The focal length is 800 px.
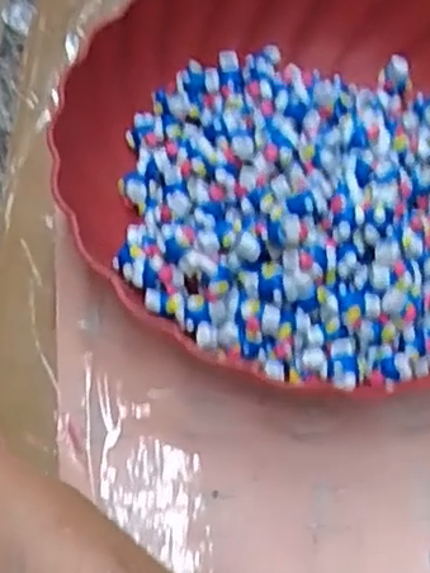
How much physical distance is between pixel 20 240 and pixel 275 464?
16.4 centimetres

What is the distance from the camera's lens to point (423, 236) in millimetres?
352

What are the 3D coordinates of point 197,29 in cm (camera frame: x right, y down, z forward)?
(-0.9, -13.1, 43.1)

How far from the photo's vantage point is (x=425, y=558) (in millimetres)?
310

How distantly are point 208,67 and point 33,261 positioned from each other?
0.147 meters

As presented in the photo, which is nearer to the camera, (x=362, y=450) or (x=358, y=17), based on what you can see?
(x=362, y=450)

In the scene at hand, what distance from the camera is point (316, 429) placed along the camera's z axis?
1.113 ft

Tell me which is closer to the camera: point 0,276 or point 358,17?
point 0,276

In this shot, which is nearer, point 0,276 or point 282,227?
point 282,227

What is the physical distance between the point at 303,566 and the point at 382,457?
59 millimetres

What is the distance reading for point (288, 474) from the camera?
32.6 centimetres

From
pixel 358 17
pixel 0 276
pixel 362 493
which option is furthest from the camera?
pixel 358 17

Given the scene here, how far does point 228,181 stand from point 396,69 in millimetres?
136

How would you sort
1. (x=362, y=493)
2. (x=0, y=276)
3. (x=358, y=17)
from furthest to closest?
(x=358, y=17) → (x=0, y=276) → (x=362, y=493)

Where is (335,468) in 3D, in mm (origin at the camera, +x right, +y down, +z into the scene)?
(51, 76, 329)

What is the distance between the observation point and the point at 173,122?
0.417 m

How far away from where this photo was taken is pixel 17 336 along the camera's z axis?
36.8cm

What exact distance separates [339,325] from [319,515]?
8.0 centimetres

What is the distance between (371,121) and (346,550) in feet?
0.667

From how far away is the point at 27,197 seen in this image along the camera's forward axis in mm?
401

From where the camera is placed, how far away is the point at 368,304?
1.108 feet

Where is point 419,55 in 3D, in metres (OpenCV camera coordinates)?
(0.114, -0.127, 0.459)

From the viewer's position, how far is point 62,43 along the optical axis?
0.460m
